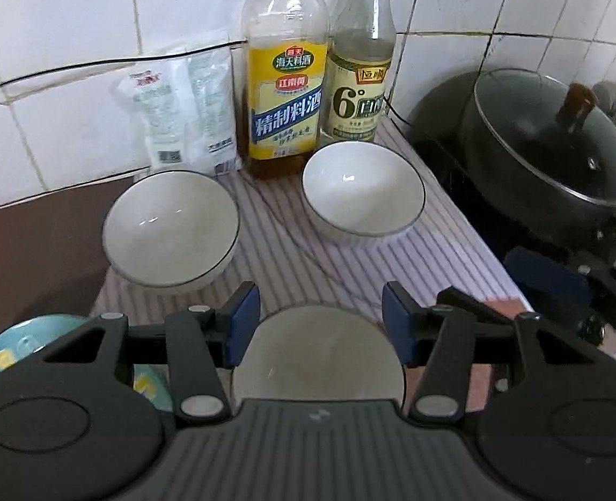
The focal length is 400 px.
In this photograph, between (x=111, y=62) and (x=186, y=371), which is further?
(x=111, y=62)

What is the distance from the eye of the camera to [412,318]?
0.371 feet

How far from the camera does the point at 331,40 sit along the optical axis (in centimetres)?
36.3

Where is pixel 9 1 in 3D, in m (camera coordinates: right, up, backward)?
(-0.263, 0.201, -0.223)

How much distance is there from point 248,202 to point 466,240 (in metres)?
0.240

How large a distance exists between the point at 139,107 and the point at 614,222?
51.1 cm

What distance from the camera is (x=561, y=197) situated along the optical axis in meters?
0.342

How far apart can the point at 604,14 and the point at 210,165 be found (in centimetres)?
74.2

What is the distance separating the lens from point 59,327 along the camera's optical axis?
0.902 feet

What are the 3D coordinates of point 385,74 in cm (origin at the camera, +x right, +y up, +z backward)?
(7.9, 17.8, -37.6)

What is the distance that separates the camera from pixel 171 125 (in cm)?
35.9

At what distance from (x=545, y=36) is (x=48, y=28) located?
0.685 metres

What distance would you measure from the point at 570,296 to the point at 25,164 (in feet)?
1.673

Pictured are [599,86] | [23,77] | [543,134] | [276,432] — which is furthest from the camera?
[599,86]

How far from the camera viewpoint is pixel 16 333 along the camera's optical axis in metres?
0.263

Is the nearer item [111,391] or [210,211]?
[111,391]

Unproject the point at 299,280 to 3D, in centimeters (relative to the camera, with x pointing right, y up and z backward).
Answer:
(-0.8, -2.8, -37.4)

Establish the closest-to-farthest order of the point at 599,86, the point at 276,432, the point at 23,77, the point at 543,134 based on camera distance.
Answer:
1. the point at 276,432
2. the point at 23,77
3. the point at 543,134
4. the point at 599,86

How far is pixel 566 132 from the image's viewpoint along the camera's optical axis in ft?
1.215

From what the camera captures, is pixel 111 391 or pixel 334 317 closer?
pixel 111 391

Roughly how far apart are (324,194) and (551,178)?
0.762ft

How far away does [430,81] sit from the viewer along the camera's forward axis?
0.503m

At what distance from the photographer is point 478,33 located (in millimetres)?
457
